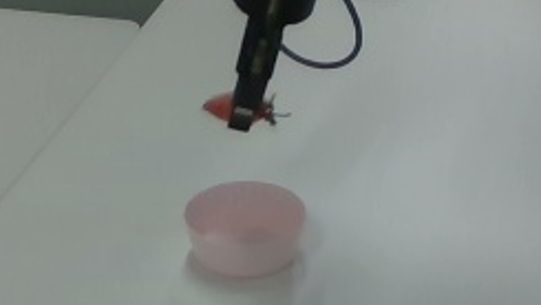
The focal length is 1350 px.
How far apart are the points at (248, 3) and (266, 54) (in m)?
0.049
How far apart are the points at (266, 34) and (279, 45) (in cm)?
3.0
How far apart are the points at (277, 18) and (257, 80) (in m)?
0.055
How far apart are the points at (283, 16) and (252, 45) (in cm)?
3.8
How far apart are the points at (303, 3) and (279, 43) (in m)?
0.052
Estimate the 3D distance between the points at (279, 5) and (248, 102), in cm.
9.8
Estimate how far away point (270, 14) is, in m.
1.162
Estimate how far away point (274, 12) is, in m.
1.160
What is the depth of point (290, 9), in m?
1.160
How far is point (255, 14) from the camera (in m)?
1.168
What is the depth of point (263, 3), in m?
1.157
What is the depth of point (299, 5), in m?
1.159
